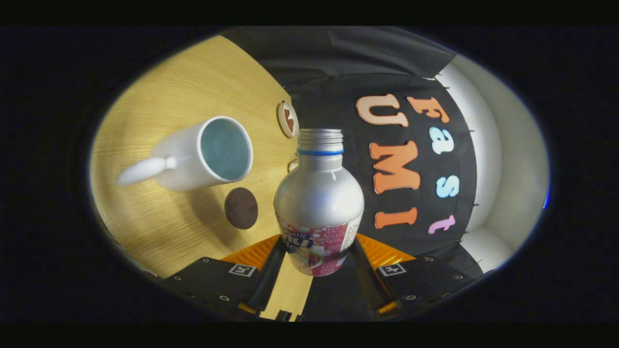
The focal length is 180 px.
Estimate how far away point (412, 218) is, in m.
0.774
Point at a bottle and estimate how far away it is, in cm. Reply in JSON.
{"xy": [319, 200], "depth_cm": 9.5}
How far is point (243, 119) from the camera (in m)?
0.308
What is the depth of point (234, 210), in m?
0.271
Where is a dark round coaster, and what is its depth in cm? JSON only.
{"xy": [241, 207], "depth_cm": 29.4}
